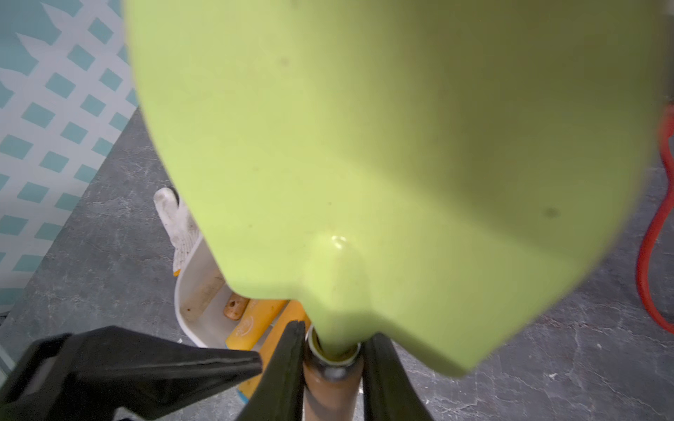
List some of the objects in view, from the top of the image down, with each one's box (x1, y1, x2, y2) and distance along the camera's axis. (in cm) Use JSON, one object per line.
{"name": "white work glove", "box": [154, 187, 199, 276], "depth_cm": 36.6}
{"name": "wooden tool handle", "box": [303, 356, 364, 421], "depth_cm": 7.7}

